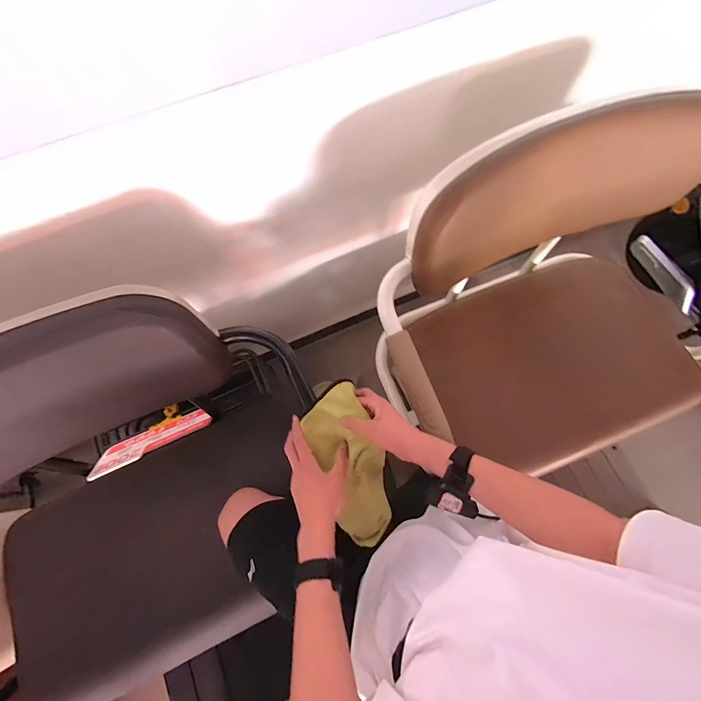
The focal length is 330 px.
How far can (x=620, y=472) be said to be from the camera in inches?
45.60

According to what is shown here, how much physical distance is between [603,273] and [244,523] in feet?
3.694

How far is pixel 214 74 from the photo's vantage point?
52.67 inches

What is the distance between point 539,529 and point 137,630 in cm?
116.3

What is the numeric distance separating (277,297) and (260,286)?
96mm

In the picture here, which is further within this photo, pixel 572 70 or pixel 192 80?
pixel 192 80

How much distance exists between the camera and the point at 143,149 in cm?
108.1

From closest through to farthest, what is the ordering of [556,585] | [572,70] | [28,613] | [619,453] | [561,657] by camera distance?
1. [561,657]
2. [556,585]
3. [572,70]
4. [28,613]
5. [619,453]

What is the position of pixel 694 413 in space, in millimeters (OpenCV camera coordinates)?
(1346, 248, 1287)

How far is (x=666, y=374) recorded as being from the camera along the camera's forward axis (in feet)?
2.970

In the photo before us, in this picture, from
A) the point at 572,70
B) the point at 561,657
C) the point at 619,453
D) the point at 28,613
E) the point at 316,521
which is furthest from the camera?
the point at 619,453

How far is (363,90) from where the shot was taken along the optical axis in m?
1.298

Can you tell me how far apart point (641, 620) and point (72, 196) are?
1.606 m

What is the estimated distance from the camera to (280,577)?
24.75 inches

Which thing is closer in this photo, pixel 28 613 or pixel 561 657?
pixel 561 657

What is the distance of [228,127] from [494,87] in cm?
103.3

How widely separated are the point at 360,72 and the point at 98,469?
5.158 feet

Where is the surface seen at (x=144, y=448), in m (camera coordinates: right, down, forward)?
(-0.534, 0.254, 0.853)

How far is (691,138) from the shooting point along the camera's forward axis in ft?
2.078

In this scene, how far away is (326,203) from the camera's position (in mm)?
941

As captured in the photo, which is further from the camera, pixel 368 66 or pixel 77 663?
pixel 368 66

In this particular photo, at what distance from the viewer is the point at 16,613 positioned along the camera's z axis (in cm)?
76.6

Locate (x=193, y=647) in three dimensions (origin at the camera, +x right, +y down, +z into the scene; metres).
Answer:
(-0.487, 0.920, 1.018)
